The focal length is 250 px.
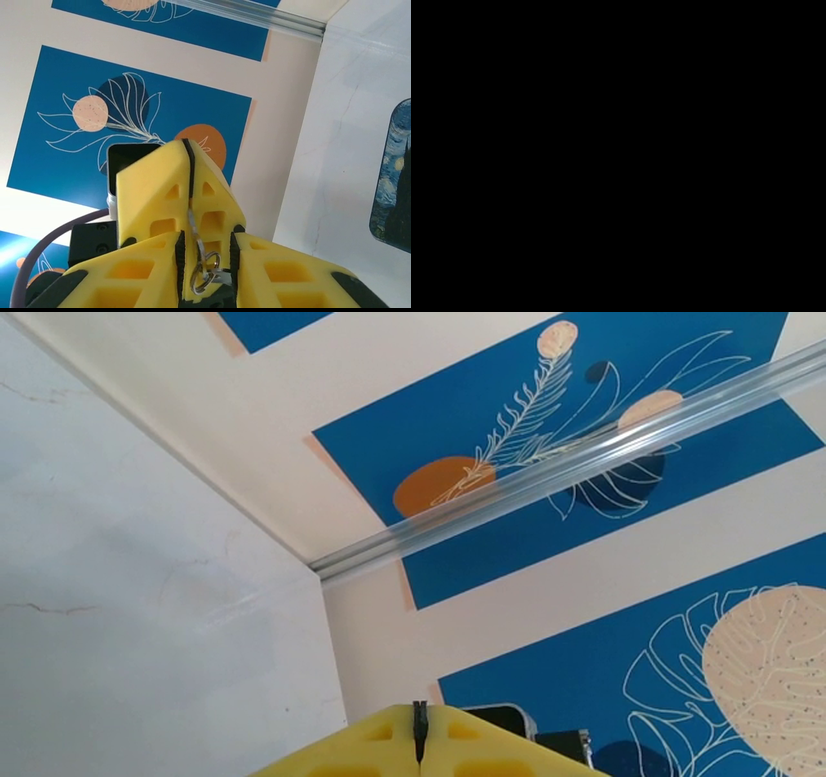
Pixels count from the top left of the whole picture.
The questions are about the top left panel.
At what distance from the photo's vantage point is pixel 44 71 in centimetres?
71.8

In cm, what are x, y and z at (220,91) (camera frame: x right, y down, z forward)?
(4.7, -18.0, 72.6)

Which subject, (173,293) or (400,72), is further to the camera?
(400,72)

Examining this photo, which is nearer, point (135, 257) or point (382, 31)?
point (135, 257)

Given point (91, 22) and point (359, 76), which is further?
point (91, 22)

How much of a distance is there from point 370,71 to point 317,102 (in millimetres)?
175

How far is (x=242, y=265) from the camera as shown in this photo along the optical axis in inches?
2.77

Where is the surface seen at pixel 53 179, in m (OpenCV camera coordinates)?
(-0.432, 0.074, 0.714)

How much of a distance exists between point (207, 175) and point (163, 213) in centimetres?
2.1

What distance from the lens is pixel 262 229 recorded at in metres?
0.727

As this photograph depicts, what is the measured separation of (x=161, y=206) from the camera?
3.57 inches

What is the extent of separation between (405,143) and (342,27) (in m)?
0.458

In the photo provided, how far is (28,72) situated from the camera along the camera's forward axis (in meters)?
0.718

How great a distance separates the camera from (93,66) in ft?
2.359

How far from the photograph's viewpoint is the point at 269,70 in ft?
2.399

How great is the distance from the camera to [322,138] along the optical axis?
0.523 m

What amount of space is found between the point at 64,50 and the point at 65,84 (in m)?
0.099
